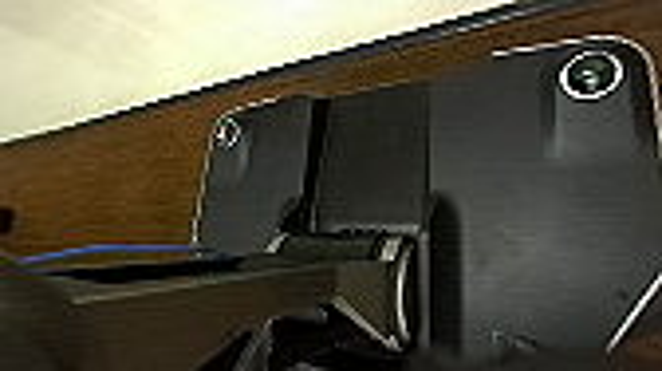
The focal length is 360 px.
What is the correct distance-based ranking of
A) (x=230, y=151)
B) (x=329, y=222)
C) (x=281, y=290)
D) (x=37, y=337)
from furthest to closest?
(x=230, y=151) > (x=329, y=222) > (x=281, y=290) > (x=37, y=337)

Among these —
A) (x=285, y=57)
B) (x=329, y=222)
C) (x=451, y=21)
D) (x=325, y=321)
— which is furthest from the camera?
(x=285, y=57)

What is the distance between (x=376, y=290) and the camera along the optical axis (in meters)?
0.324

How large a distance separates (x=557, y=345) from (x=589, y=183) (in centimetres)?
17.1

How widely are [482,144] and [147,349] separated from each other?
397mm

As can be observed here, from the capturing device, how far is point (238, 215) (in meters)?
0.600

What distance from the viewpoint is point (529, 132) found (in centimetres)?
41.0

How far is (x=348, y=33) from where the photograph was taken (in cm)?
78.7

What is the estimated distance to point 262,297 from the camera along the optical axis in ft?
0.684

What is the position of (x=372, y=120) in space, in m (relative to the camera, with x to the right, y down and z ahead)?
(0.067, -0.102, 0.563)

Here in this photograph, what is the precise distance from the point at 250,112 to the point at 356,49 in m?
0.340

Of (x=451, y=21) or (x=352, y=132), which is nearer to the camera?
(x=352, y=132)

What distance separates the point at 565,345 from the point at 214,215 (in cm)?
53.0

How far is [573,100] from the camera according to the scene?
0.395 metres

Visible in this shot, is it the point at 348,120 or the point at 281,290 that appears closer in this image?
the point at 281,290

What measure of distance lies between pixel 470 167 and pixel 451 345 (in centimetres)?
20.3

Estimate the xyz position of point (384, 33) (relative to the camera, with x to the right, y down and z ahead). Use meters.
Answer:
(0.118, -0.331, 0.776)

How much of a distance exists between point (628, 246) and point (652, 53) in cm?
31.9

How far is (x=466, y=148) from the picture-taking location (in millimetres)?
434

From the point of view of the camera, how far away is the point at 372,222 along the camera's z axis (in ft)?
1.637

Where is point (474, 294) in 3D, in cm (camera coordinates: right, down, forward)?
(15.9, 12.0, 39.2)

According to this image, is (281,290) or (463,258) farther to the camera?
(463,258)

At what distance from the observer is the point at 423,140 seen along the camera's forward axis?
500 millimetres
